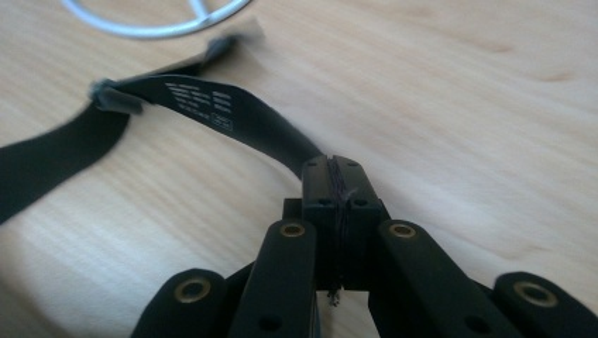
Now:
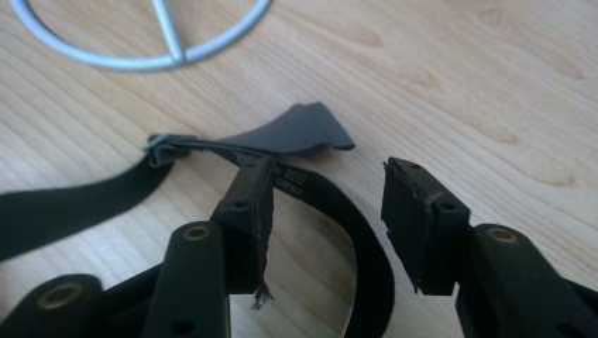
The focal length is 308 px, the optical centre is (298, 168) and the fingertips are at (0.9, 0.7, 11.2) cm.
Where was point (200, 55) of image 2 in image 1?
[224, 14]
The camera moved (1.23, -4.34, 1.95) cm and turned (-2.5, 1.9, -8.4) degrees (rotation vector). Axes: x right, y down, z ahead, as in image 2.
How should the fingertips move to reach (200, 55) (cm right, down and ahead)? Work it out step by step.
Same point in image 1: (224, 14)
Lens distortion: small
With the camera's turn undone = (224, 14) rotated by (2.5, -1.9, 8.4) degrees = (236, -15)
Parallax in y = -15 - 55 = -70 px
Pixels from centre = -15 - 168 = -183 px
Depth = (focal length · move down - pixels from centre · move ahead) / parallax = (308 · (-4.34) - (-183) · 1.95) / (-70) = (-1336.72 - (-356.85)) / (-70) = -979.87 / (-70) = 14.0 cm
Right of the camera = (x - centre x) · depth / focal length = (200 - 298) · 14.0 / 308 = -4.5 cm
Down from the camera = (y - centre y) · depth / focal length = (55 - 168) · 14.0 / 308 = -5.1 cm
From the fingertips = (right, down, depth) - fingertips = (-4.5, -5.1, 14.0) - (0.9, 0.7, 11.2) = (-5.4, -5.8, 2.8) cm
If I closed now, would that point be between the fingertips? no
